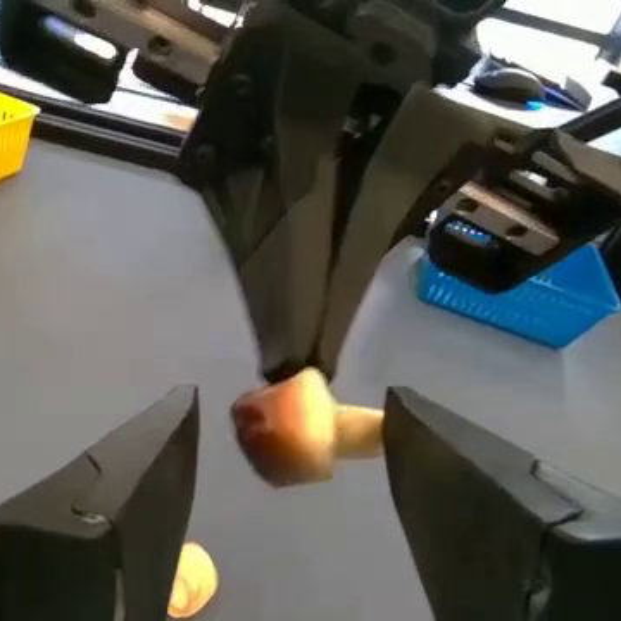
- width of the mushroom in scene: 25 mm
